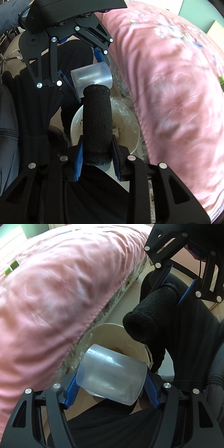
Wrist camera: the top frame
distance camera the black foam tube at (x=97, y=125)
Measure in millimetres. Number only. 99
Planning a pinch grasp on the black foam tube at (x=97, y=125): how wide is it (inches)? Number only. 1.2
